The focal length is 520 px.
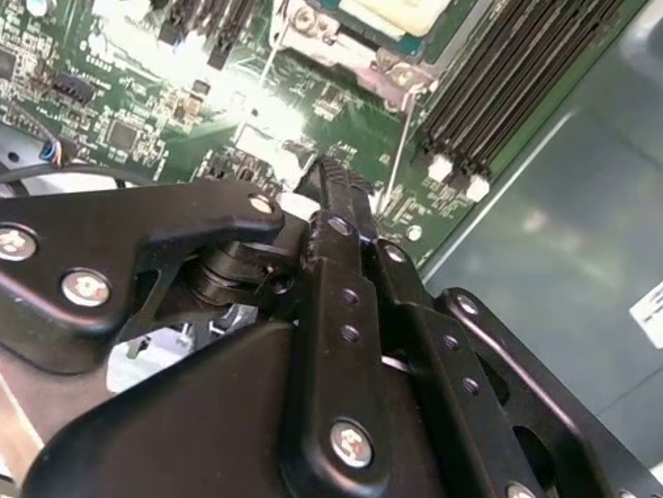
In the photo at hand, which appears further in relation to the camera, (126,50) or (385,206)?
(385,206)

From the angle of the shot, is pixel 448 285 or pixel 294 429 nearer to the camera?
pixel 294 429

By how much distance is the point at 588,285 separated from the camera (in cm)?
17.8

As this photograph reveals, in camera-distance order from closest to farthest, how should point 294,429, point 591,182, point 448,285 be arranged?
point 294,429 → point 591,182 → point 448,285

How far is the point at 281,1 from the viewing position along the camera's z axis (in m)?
0.197

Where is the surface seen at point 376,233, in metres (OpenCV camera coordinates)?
(0.012, -0.004, 0.140)

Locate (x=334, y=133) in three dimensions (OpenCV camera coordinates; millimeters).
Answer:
(1, -52, 233)

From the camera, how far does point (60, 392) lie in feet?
0.209

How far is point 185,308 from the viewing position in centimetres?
10.3

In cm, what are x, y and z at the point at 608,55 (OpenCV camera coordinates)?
(11.3, -7.9, 21.4)

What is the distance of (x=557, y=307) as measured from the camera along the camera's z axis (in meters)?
0.187

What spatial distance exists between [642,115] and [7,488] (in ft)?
1.050

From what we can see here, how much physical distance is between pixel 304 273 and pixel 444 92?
15.0 cm

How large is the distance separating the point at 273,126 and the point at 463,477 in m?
0.185

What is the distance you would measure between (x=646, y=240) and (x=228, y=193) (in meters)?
0.131

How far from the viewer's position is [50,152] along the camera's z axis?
0.219 meters

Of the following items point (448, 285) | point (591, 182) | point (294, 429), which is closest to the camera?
point (294, 429)

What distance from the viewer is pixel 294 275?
0.116 meters

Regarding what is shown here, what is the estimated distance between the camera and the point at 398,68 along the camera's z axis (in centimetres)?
21.0

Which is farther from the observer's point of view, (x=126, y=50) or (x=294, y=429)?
(x=126, y=50)

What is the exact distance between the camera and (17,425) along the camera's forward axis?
0.060 meters

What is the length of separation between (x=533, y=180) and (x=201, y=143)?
0.487ft

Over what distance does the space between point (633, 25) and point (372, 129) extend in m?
0.110
